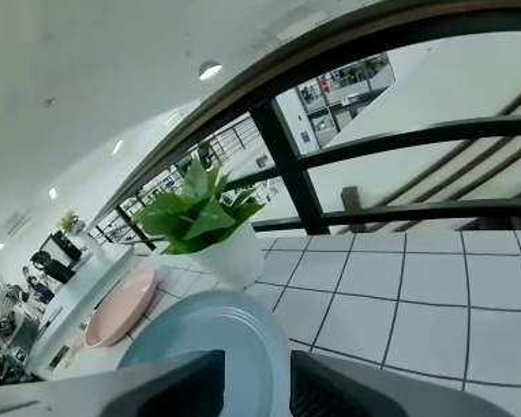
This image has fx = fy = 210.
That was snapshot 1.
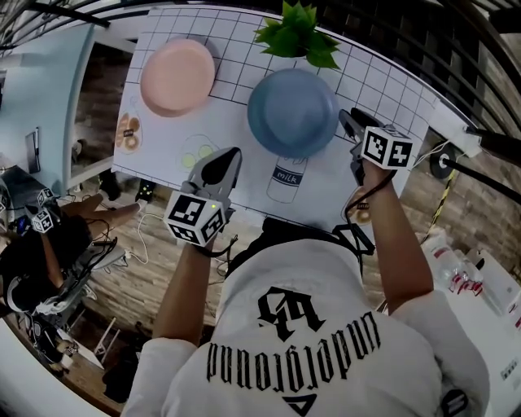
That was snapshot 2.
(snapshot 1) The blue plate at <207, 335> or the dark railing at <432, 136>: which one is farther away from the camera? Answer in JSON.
{"estimate": "dark railing"}

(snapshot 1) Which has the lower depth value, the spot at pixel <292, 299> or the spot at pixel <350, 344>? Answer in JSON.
{"estimate": "spot at pixel <350, 344>"}

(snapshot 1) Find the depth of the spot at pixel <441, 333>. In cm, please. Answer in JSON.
{"estimate_cm": 11.9}

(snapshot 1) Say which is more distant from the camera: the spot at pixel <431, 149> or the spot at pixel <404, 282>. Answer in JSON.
{"estimate": "spot at pixel <431, 149>"}

